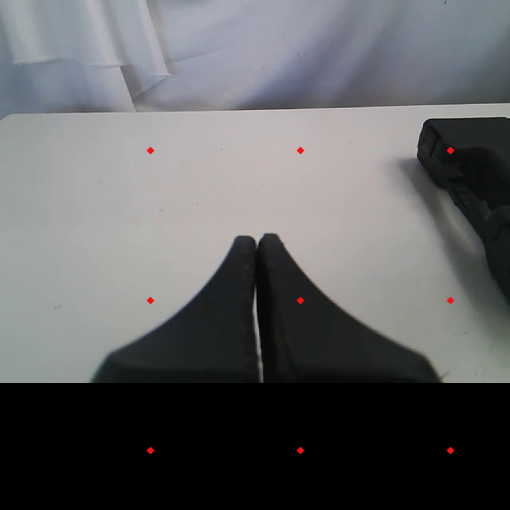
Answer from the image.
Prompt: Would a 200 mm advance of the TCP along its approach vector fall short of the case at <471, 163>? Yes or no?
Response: yes

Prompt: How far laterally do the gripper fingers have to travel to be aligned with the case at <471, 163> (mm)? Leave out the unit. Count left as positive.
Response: -234

